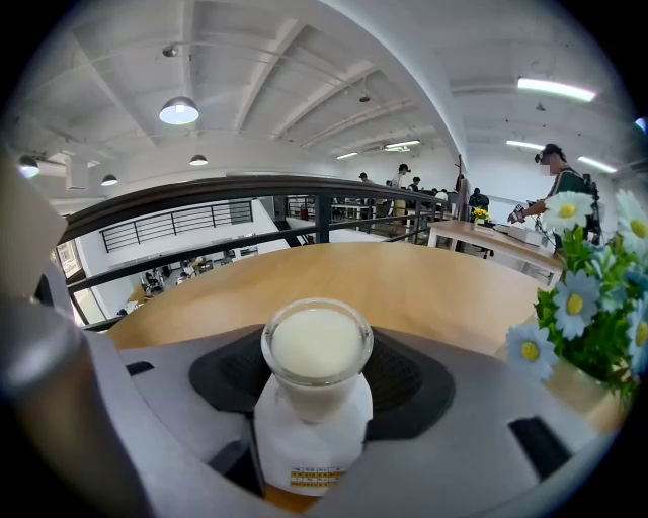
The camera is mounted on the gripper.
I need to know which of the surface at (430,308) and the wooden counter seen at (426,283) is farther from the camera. wooden counter seen at (426,283)
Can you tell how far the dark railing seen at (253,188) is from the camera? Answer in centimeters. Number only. 48.9
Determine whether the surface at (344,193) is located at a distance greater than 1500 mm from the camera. No
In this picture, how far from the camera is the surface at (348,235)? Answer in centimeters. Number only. 381.0
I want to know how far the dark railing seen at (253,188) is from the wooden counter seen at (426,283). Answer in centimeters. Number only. 57.5
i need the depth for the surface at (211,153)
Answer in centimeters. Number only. 416.7
